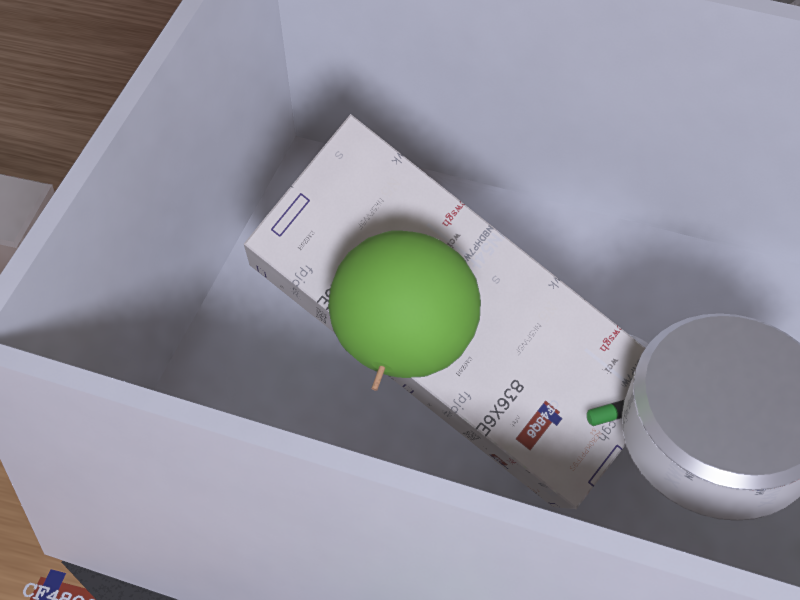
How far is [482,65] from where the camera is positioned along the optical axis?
80.2 cm

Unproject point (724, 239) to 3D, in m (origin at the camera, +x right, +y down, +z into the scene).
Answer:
(0.176, -0.033, 0.838)

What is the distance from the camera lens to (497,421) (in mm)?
674

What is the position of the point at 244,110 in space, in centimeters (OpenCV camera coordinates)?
(-8.2, -10.0, 81.5)

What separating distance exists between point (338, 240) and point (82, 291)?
117mm

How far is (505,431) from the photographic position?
674 mm

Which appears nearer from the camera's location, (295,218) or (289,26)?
(295,218)

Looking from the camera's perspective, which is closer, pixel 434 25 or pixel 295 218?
pixel 295 218

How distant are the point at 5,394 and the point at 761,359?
1.020ft

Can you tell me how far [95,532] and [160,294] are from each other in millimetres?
131

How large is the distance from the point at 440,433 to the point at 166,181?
18.4 centimetres

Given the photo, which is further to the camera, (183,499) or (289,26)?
(289,26)

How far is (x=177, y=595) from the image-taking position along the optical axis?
28.54 inches

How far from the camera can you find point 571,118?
80.8 cm

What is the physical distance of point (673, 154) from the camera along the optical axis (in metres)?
0.802

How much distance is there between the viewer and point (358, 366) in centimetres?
80.2

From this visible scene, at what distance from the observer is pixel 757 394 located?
63.5 cm

